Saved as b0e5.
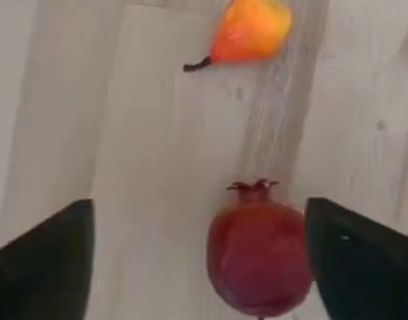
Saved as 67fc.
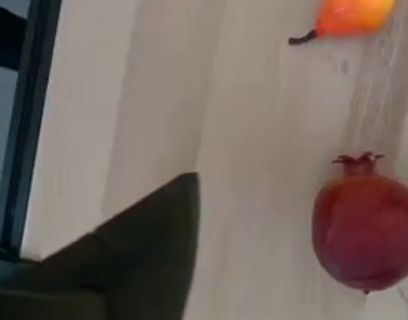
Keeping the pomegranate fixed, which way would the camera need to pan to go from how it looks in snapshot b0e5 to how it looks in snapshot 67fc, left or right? Left.
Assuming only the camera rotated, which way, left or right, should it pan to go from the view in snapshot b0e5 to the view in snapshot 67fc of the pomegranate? Left.
